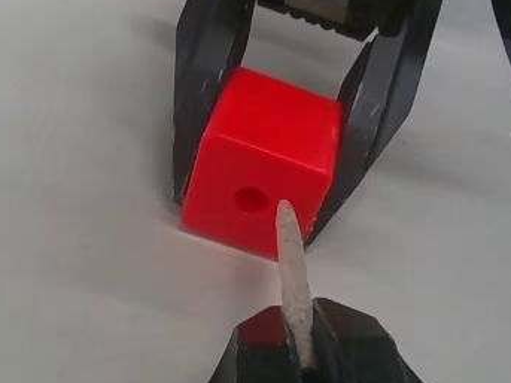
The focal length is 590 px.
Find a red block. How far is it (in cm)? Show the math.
Pixel: (271, 134)
Edges: (235, 245), (292, 86)
Span in the image = √((292 - 235)² + (245 - 86)²) = 169 px
Physical span ≈ 3.9 cm
Distance from the camera = focal length · physical span / span in the image = 590 · 3.9 / 169 = 13.6 cm
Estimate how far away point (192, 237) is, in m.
0.139
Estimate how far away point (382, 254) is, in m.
0.151
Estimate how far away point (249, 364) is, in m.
0.075
